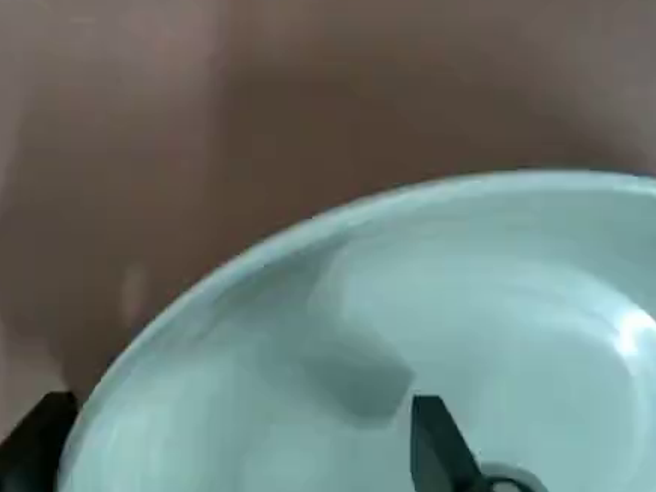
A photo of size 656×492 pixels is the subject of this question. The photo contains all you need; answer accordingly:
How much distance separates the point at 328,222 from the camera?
0.372 ft

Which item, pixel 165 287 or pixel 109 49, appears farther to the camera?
pixel 165 287

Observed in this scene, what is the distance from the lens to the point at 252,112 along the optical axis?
0.121 m

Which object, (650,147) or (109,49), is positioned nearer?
(109,49)

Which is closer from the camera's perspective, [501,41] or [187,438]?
[501,41]

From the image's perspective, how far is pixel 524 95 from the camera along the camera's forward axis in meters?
0.127

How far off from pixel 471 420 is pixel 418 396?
0.052ft

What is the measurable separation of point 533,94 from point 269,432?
101mm

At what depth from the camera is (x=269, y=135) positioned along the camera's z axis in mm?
123

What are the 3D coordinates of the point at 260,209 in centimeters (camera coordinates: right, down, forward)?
(-1.5, -0.8, 13.0)

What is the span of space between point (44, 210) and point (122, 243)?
1.8cm

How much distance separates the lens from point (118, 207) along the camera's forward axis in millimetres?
126

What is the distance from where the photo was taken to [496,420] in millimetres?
152

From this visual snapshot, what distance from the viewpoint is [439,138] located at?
0.129 m

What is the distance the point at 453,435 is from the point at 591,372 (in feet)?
0.152

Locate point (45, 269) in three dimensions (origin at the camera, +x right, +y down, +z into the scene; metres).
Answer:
(-0.065, 0.005, 0.131)

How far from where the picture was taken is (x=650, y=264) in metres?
0.131

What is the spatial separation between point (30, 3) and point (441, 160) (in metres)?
0.090

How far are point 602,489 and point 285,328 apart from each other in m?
0.096

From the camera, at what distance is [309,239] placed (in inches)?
4.52

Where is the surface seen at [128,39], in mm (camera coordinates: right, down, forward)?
(-39, -41, 111)
